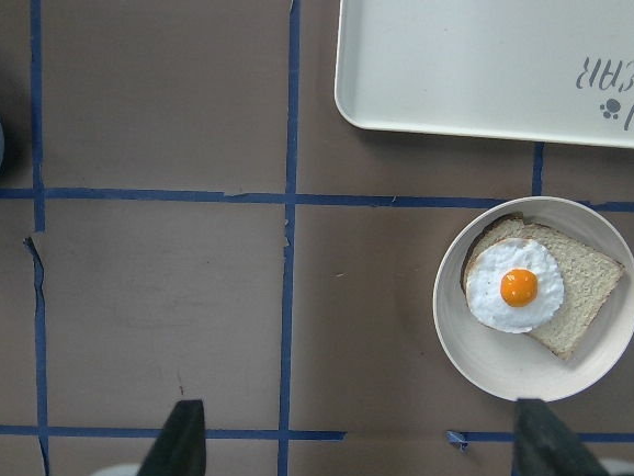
Operator: Compute the depth of the plate at (456, 326) in camera coordinates. I need it in centimetres.
Robot: ~50.0 cm
Operator: Compute the depth of the point at (366, 352) in camera coordinates. I need it in centimetres.
Robot: ~51.1 cm
Operator: Compute the depth of the point at (422, 214) in camera coordinates. I need it in centimetres.
Robot: ~49.9 cm
Operator: Compute the depth of the point at (303, 340) in camera coordinates. I need it in centimetres.
Robot: ~50.8 cm
Operator: Compute the depth of the point at (93, 372) in camera coordinates. I need it in centimetres.
Robot: ~50.5 cm
Operator: Compute the depth of the point at (625, 64) in camera coordinates. I need it in centimetres.
Robot: ~48.8 cm
